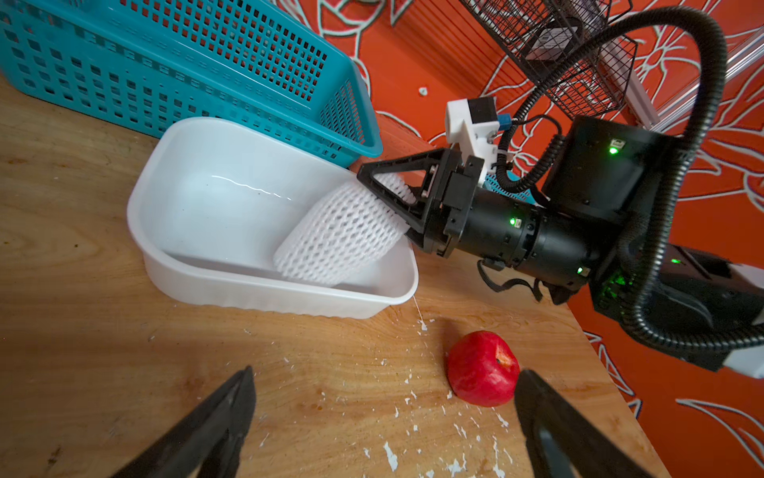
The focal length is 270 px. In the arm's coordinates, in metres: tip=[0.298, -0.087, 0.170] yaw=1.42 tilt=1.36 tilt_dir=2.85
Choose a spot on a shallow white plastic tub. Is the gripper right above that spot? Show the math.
Shallow white plastic tub: pixel (265, 294)
Spot straight below the gripper: (259, 463)
Offset right in the image ≈ -0.039 m, after correcting for the viewing angle (in raw pixels, the point is right of the landing spot)
Offset up in the image ≈ 0.082 m
Image right, in the arm's axes = (cos(yaw), sin(yaw)) = (cos(1.42), sin(1.42)) = (0.150, 0.989)
Image up, in the arm's axes = (-sin(yaw), cos(yaw)) = (-0.989, 0.150)
Move = offset right × image right + offset up × image up = -0.039 × (0.150, 0.989) + 0.082 × (-0.989, 0.150) = (-0.087, -0.026) m
New position = tip + move = (0.298, -0.087) + (-0.087, -0.026) = (0.211, -0.113) m
Length of the move = √((-0.087)² + (-0.026)²) = 0.091 m
Lined up (within 0.02 m)? 0.091 ≥ 0.02, so no
